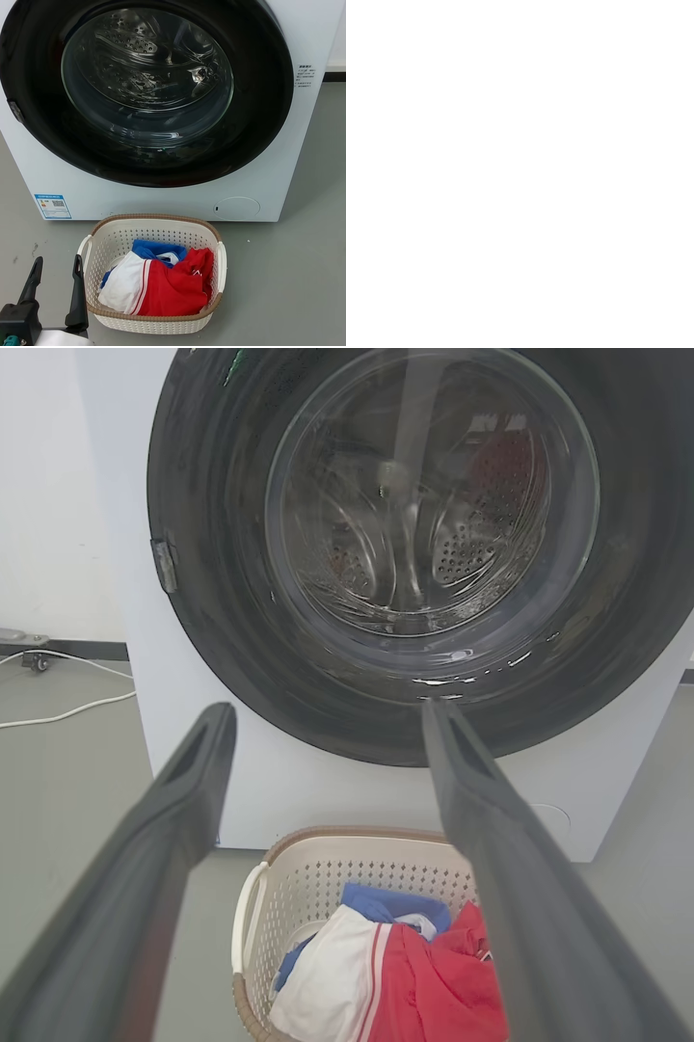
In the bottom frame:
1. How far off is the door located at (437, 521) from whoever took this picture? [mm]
471
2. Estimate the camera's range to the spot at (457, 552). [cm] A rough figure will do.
49
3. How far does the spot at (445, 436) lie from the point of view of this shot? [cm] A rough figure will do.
42
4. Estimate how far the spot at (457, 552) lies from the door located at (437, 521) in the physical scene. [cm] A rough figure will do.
4
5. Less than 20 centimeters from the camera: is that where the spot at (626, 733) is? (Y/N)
N
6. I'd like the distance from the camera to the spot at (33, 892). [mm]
639
